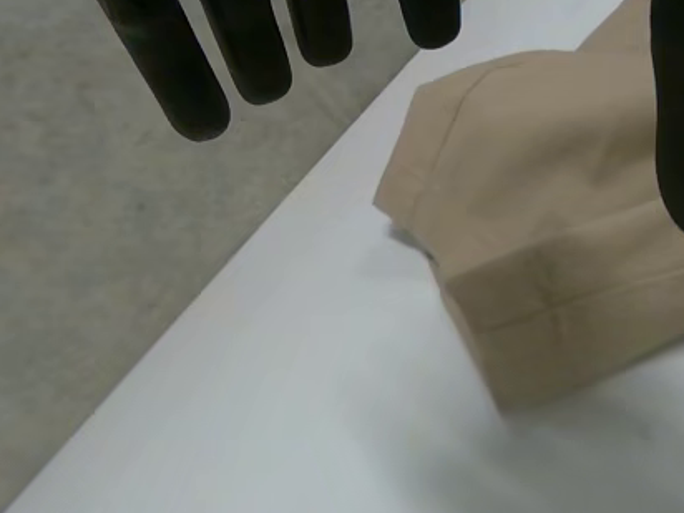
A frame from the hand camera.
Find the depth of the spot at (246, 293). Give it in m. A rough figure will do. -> 0.58
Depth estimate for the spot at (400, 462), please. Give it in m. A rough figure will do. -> 0.30
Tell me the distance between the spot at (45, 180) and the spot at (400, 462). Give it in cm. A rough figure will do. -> 46
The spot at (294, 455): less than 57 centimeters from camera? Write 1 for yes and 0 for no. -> 1
